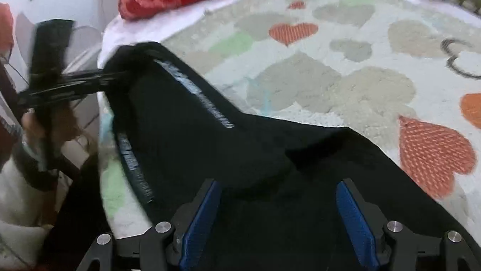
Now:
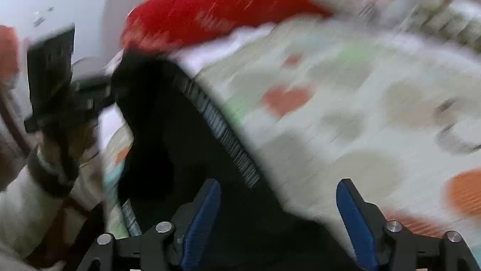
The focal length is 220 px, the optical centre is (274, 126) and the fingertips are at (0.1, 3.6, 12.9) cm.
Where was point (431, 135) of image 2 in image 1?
[436, 63]
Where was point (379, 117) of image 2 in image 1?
[385, 46]
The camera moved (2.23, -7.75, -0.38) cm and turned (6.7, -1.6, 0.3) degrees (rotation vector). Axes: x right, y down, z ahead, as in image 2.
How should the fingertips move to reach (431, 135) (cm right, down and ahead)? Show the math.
Match in image 1: (436, 63)
Lens distortion: too large to triangulate
Depth by eye ~ 25.2 cm
Right of the camera ~ 22.1 cm
Down from the camera ~ 1.2 cm
Offset = (right, down, depth) - fingertips = (22.1, 1.2, 25.2) - (0.1, 3.6, 12.9) = (22.0, -2.4, 12.3) cm
Between the fingers? no
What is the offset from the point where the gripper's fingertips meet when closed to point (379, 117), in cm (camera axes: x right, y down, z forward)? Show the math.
Match in image 1: (385, 46)
Lens distortion: too large to triangulate
Depth by eye ~ 30.3 cm
Right of the camera ~ 15.7 cm
Down from the camera ~ -1.4 cm
Offset = (right, down, depth) - fingertips = (15.7, -1.4, 30.3) - (0.1, 3.6, 12.9) = (15.6, -5.0, 17.4) cm
Between the fingers? no
